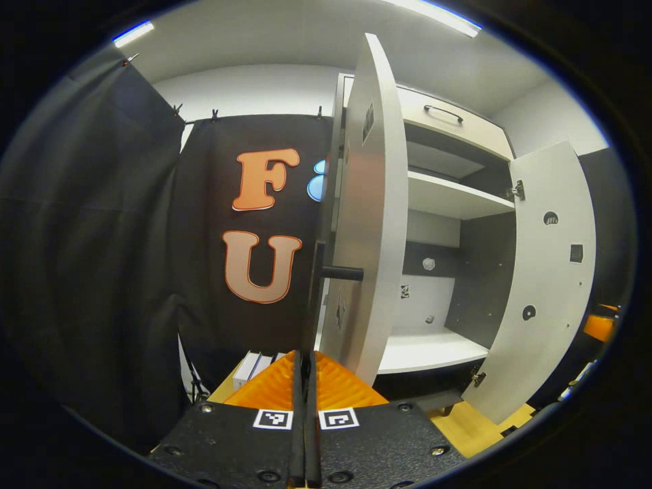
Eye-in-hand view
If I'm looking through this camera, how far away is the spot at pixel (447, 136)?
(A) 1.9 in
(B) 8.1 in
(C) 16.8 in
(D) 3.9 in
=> C
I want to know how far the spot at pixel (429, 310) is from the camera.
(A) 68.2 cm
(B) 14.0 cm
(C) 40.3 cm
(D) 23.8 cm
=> A
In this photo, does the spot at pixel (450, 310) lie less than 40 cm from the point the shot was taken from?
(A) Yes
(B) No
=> B
